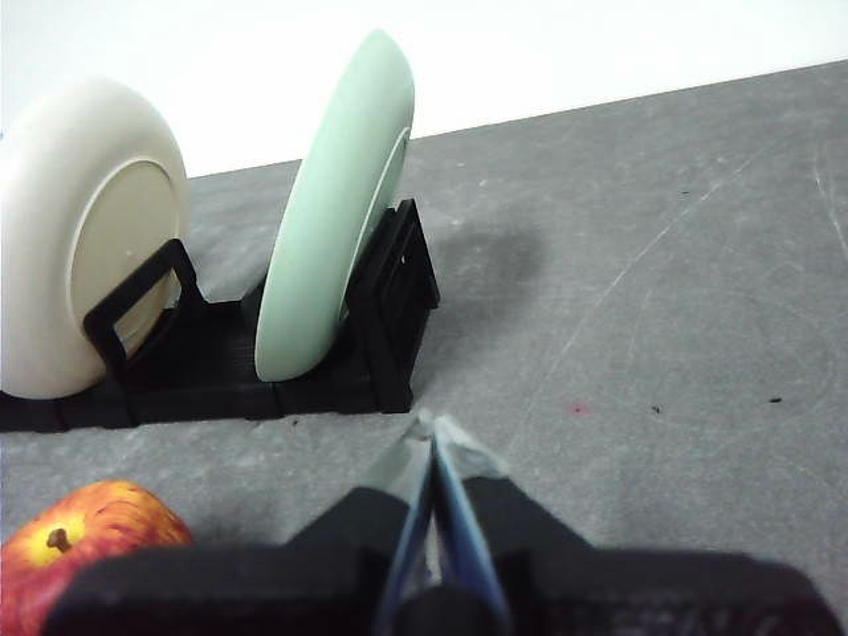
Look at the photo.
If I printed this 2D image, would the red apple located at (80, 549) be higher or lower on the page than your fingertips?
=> Lower
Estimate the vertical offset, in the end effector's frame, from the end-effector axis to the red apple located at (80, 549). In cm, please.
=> Down 7.9 centimeters
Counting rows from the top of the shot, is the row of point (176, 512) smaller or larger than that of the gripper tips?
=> Larger
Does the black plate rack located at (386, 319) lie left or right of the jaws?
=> Left
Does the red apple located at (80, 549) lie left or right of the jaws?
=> Left
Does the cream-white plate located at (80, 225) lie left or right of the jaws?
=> Left
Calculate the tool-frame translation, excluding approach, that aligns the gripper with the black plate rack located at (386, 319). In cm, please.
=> Left 2.5 centimeters, down 4.3 centimeters
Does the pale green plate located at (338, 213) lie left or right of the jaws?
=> Left
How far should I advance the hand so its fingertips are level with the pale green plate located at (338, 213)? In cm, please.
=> 13.6 centimeters
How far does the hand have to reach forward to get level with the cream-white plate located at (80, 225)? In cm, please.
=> 19.5 centimeters
